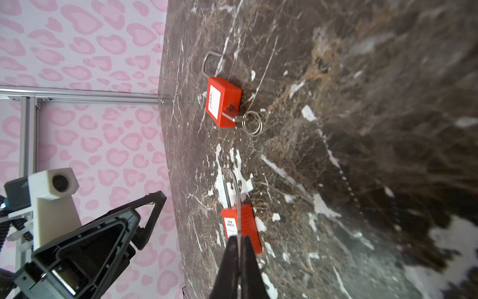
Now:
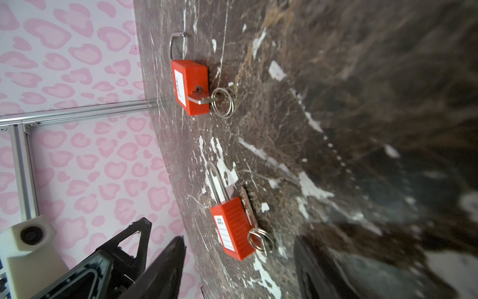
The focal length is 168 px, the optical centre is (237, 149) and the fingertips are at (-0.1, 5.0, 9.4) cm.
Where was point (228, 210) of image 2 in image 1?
[241, 215]
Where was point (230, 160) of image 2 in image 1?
[248, 172]
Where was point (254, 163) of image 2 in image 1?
[272, 179]
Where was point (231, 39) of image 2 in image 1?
[271, 77]
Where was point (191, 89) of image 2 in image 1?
[225, 106]
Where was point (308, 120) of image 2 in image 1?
[329, 156]
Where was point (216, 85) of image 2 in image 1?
[247, 107]
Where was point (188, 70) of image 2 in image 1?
[227, 91]
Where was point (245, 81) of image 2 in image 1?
[278, 112]
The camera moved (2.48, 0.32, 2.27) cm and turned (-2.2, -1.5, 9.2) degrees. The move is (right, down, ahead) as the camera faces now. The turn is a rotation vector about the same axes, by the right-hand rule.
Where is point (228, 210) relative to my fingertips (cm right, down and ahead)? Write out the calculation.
Match in image 1: (241, 215)
Lens distortion: small
With the camera's turn undone = (241, 215) rotated by (2.2, 1.5, -9.2) degrees = (255, 206)
Shift in x = 255 − 228 = 27 px
Pixels from centre = 255 − 237 = 18 px
Depth = (focal length × move right − pixels from centre × move ahead) ÷ shift = (168 × 2.48 − 18 × 2.27) ÷ 27 = (416.64 − 40.86) ÷ 27 = 375.78 ÷ 27 = 13.9 cm
Right of the camera ≈ -0.8 cm
Down from the camera ≈ 4.7 cm
From the fingertips = (right, down, depth) − fingertips = (-0.8, 4.7, 13.9) − (-0.1, 5.0, 9.4) = (-0.7, -0.3, 4.5) cm
Between the fingers? no
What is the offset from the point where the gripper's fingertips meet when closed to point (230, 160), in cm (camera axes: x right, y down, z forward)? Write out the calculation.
Match in image 1: (248, 172)
Lens distortion: small
With the camera's turn undone = (248, 172) rotated by (2.2, 1.5, -9.2) degrees = (255, 163)
Shift in x = 255 − 230 = 25 px
Pixels from centre = 255 − 237 = 18 px
Depth = (focal length × move right − pixels from centre × move ahead) ÷ shift = (168 × 2.48 − 18 × 2.27) ÷ 25 = (416.64 − 40.86) ÷ 25 = 375.78 ÷ 25 = 15.0 cm
Right of the camera = (x − centre x) × depth ÷ focal length = (230 − 237) × 15.0 ÷ 168 = -0.6 cm
Down from the camera = (y − centre y) × depth ÷ focal length = (160 − 149) × 15.0 ÷ 168 = 1.0 cm
From the fingertips = (right, down, depth) − fingertips = (-0.6, 1.0, 15.0) − (-0.1, 5.0, 9.4) = (-0.5, -4.0, 5.6) cm
Between the fingers? no
